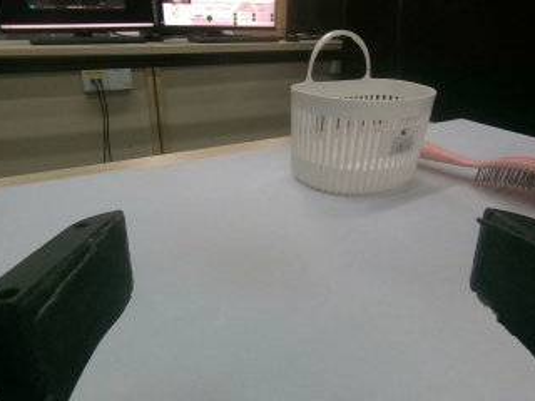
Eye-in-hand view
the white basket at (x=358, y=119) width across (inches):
5.4
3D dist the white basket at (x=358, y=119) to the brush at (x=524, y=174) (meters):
0.183
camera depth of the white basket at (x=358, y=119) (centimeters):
33.7
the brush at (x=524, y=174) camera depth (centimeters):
36.3
